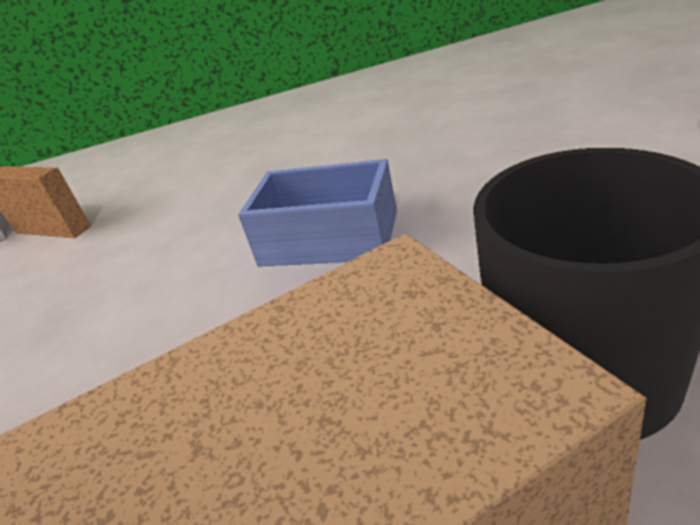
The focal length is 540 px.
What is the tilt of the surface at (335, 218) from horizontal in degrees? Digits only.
90
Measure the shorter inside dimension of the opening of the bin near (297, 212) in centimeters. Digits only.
4.9
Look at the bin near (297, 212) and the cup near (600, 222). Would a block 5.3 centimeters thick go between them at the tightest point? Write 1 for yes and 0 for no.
1
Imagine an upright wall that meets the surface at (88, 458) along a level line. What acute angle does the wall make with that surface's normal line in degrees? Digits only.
0
